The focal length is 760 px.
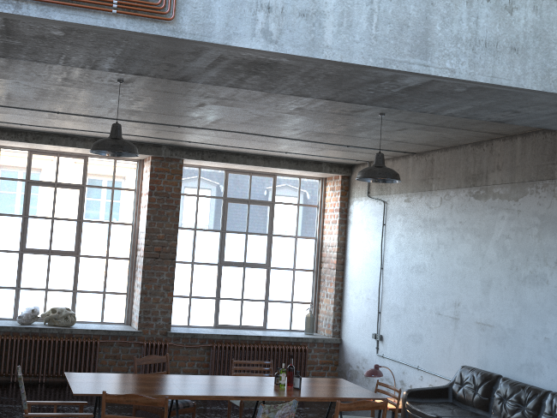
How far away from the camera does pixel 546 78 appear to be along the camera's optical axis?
4.97m

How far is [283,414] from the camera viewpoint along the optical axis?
6646mm

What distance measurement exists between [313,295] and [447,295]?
4062 mm

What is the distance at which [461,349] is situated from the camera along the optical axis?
399 inches

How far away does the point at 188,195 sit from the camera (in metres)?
13.4

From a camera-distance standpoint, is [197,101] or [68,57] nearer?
[68,57]

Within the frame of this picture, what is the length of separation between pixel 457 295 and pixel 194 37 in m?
7.08

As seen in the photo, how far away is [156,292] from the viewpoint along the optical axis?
12444 mm

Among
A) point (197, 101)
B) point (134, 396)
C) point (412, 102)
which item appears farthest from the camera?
point (197, 101)

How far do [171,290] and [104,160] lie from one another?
2553 mm

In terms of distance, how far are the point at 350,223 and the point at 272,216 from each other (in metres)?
1.45

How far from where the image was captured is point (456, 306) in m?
10.3

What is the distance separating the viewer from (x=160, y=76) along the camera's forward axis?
16.9ft

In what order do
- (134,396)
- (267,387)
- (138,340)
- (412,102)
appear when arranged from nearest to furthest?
(412,102) < (134,396) < (267,387) < (138,340)

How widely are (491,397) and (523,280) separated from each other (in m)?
1.39

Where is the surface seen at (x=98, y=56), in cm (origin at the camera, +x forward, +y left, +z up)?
(465, 112, 95)

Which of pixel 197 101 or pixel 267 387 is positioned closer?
pixel 267 387

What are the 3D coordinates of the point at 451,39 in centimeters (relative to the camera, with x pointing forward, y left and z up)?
(474, -106, 104)

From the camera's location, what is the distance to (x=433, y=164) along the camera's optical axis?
11115 mm

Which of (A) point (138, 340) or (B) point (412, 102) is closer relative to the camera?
(B) point (412, 102)

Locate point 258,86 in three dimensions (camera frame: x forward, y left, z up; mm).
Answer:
(5273, 141, 856)

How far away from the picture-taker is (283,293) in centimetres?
1404

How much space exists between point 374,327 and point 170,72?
27.0 feet
